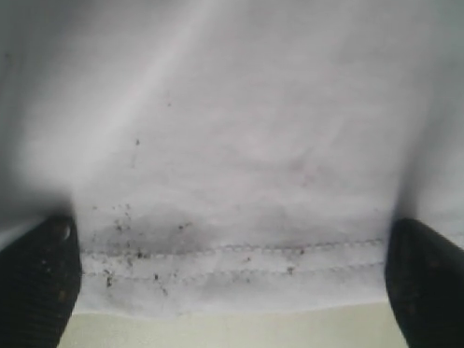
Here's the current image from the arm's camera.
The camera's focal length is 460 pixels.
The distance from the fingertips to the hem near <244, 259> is 7mm.
